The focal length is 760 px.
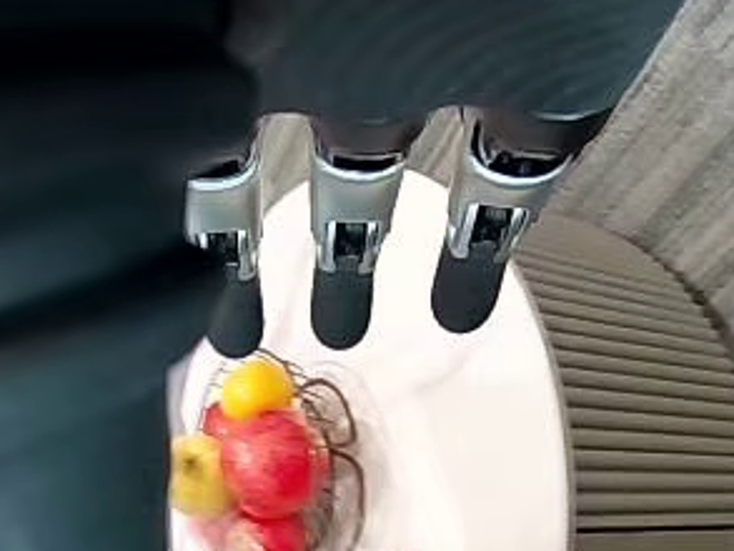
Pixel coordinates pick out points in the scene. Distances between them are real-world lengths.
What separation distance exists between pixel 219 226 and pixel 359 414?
20.18 inches

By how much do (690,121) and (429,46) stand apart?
29.36 inches

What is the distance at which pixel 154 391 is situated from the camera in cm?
6.6

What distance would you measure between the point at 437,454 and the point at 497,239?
41.3 cm

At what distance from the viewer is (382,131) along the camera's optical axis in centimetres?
13.9

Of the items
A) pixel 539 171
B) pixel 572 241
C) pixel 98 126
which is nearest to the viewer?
pixel 98 126

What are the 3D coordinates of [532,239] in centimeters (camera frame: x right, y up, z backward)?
(12.5, 2.5, -61.2)

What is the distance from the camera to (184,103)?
0.191 ft

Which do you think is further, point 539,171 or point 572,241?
point 572,241

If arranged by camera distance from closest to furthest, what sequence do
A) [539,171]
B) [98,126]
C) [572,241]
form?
[98,126] → [539,171] → [572,241]

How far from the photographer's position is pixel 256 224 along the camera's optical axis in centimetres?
15.1

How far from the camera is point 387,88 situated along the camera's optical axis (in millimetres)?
92

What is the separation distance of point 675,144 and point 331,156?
695 millimetres

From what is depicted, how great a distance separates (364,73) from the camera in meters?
0.09

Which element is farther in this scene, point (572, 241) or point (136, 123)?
point (572, 241)

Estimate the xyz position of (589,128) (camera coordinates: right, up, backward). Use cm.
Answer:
(3.4, 2.2, -12.7)

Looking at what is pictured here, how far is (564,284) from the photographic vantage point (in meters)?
0.59

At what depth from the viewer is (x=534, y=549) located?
46.9 cm

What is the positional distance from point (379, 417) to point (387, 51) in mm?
545

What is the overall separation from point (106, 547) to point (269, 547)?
1.862 ft

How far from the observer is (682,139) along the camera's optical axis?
0.77 m

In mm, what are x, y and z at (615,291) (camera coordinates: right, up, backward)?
(190, -16, -618)

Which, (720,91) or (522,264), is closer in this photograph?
(522,264)
